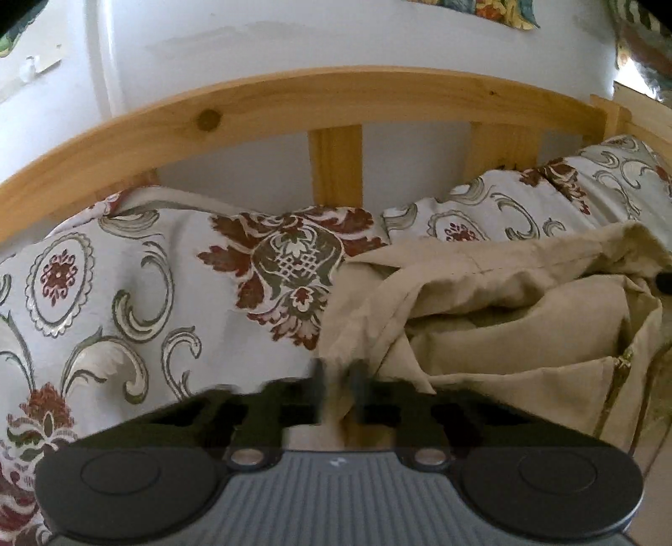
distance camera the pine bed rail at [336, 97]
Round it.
0.24 m.
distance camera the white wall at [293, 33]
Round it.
0.23 m.
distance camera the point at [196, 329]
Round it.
0.21 m.
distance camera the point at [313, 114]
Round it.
0.24 m.
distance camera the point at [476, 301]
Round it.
0.17 m.
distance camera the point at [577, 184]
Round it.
0.27 m.
